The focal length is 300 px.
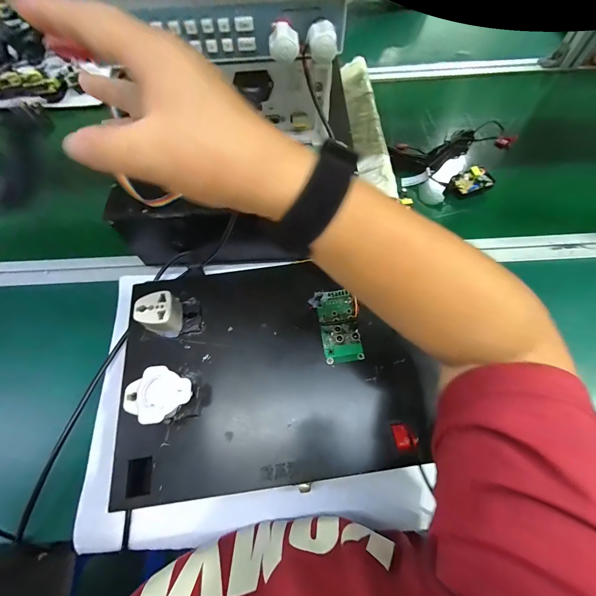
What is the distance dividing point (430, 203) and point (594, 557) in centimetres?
46.3

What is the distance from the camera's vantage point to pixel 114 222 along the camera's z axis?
1.152 ft

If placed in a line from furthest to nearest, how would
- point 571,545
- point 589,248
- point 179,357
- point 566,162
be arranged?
point 566,162, point 589,248, point 179,357, point 571,545

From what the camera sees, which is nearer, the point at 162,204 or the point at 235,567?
the point at 235,567

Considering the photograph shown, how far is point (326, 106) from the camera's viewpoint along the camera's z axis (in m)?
0.319

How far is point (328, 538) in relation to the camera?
0.758 ft

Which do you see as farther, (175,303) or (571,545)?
(175,303)

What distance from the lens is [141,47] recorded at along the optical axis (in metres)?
0.124

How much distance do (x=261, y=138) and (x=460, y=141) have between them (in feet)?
1.733

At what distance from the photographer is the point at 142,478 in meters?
0.270

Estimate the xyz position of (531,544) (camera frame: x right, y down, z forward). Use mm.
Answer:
(99, 105, 126)

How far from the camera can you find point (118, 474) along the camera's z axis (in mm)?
275

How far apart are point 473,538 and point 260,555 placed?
0.634ft

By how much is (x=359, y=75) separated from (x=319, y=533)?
671 millimetres

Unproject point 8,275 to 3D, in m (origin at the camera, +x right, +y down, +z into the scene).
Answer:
(-0.422, -0.033, 0.432)

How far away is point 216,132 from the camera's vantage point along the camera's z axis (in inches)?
5.11

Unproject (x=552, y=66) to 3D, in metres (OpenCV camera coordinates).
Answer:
(0.525, -0.477, 0.610)

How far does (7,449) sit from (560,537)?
64.5 centimetres

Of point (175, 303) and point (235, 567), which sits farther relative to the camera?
point (175, 303)

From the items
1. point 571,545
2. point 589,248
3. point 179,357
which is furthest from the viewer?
point 589,248

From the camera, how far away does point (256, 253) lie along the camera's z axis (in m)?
0.425

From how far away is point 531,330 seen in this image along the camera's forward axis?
175mm
